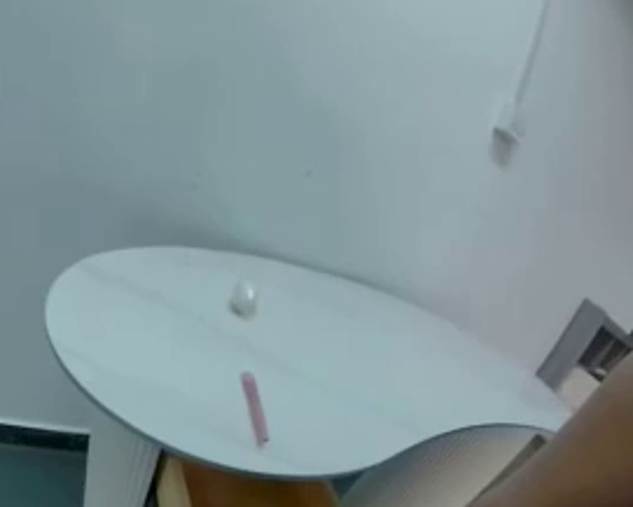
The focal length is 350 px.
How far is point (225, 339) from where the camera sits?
0.434m

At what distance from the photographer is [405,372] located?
587mm

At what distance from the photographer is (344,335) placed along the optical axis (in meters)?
0.626

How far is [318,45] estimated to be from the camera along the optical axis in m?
0.805

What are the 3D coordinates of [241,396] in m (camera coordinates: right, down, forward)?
(-0.072, 0.144, 0.337)

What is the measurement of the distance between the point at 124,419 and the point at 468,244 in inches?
45.38

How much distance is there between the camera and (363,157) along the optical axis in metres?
0.934

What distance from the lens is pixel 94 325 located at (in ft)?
1.102

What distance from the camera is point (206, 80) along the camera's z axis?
0.727 metres

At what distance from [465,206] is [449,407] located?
732 mm

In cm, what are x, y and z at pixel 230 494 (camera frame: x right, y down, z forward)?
(-11.0, 35.1, 42.9)

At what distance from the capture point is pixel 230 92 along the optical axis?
0.755m

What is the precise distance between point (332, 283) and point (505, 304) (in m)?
0.828

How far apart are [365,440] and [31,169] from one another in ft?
2.628

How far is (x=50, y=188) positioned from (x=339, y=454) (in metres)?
0.758

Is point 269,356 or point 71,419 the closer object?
point 269,356

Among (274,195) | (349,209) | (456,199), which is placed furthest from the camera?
(456,199)

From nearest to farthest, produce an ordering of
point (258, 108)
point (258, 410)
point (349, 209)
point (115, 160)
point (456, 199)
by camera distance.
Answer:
point (258, 410), point (115, 160), point (258, 108), point (349, 209), point (456, 199)

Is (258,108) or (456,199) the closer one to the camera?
(258,108)

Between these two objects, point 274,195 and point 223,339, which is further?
point 274,195

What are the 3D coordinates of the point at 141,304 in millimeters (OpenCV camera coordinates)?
(-228, 60, 426)

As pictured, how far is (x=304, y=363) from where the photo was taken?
46.5cm

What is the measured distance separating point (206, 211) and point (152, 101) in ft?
0.874
